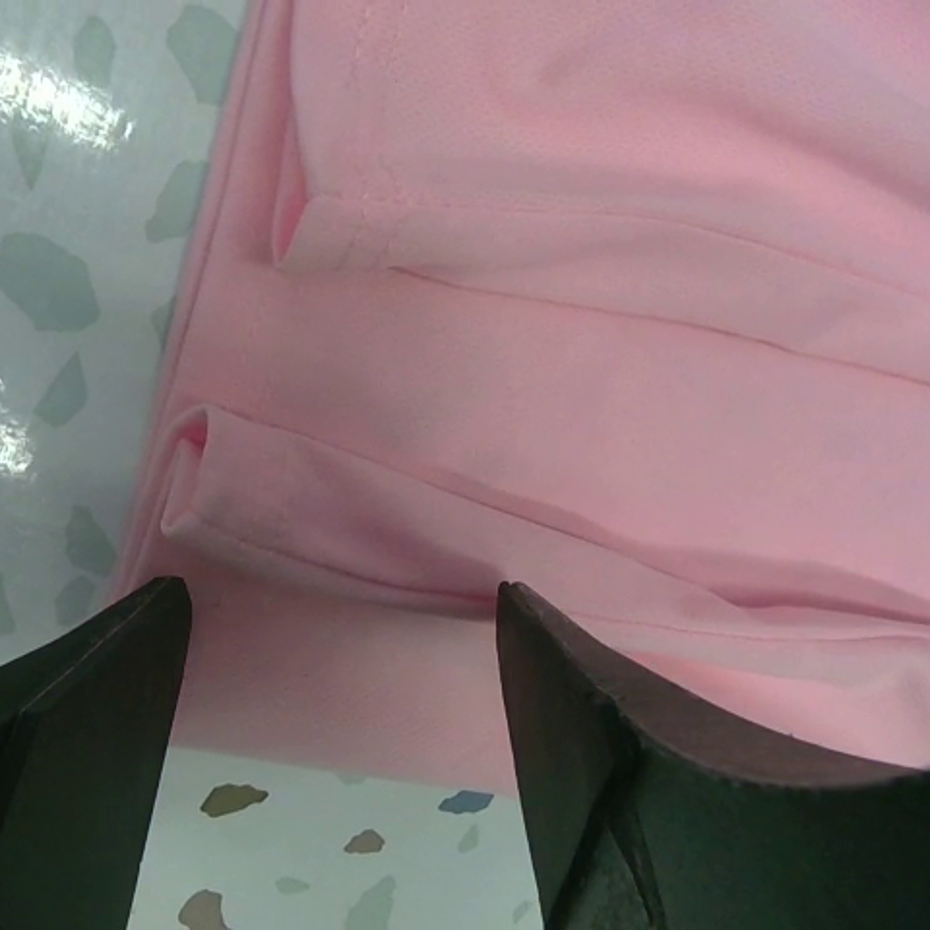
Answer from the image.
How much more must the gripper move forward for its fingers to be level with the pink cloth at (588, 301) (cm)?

Looks like 5.5 cm.

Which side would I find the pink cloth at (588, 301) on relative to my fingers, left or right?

right

